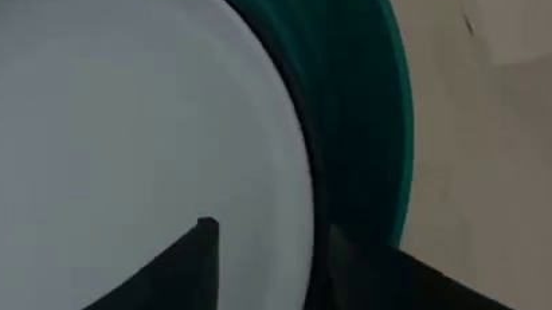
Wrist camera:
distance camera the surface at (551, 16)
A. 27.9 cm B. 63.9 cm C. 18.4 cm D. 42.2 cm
C. 18.4 cm
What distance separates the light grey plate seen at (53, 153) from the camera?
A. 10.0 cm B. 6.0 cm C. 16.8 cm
C. 16.8 cm
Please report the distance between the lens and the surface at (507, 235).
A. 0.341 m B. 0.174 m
B. 0.174 m
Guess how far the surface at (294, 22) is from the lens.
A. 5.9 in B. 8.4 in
A. 5.9 in
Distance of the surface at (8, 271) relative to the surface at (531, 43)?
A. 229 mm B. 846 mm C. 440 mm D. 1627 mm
A. 229 mm
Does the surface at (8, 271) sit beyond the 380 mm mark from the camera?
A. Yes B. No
B. No
